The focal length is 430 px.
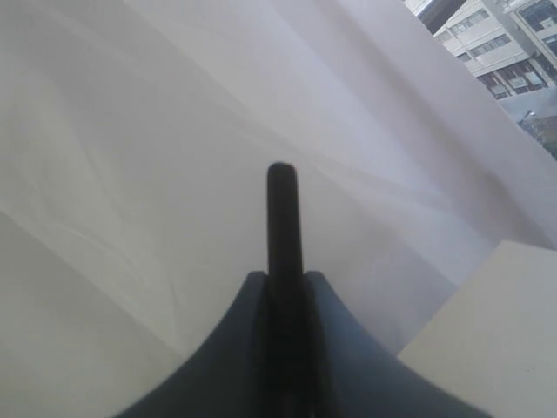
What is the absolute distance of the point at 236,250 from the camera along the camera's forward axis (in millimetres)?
443

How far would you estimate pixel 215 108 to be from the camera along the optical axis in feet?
1.412

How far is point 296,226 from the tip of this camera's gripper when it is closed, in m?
0.024

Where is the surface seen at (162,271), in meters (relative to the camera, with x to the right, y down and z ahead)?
(-0.117, 0.082, 0.437)

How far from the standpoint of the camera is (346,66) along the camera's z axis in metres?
0.440

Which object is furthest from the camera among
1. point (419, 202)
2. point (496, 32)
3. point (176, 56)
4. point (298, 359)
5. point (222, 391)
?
point (496, 32)

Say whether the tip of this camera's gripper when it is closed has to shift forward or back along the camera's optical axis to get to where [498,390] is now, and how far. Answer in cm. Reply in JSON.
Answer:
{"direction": "forward", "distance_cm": 16.5}

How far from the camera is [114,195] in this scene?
428 millimetres

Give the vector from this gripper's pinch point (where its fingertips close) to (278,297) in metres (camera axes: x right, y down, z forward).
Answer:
(-0.001, -0.007, -0.012)

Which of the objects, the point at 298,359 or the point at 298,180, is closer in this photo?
the point at 298,359

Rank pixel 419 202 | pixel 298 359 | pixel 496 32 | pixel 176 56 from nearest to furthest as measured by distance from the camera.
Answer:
pixel 298 359 < pixel 176 56 < pixel 419 202 < pixel 496 32

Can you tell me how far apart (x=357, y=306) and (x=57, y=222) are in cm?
31.9

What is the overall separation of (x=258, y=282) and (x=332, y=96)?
358mm

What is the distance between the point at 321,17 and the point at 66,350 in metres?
0.422

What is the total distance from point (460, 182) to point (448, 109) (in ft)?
0.257

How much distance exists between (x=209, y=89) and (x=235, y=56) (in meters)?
0.042

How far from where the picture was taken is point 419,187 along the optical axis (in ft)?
1.494

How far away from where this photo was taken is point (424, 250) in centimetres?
46.1

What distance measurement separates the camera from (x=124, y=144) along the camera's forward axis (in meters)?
0.425

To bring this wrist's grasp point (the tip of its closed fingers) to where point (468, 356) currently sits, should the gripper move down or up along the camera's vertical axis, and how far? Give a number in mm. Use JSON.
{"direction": "down", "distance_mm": 91}

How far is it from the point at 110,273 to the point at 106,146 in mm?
126

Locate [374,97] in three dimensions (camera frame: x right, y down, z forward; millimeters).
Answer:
(101, -97, 444)

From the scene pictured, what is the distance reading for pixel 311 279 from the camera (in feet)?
0.363

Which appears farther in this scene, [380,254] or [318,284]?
[380,254]

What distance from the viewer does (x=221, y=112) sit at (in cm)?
43.1

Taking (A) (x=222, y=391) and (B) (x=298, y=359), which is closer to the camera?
(A) (x=222, y=391)

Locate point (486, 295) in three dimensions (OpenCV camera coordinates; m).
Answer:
(0.174, 0.088, 0.361)
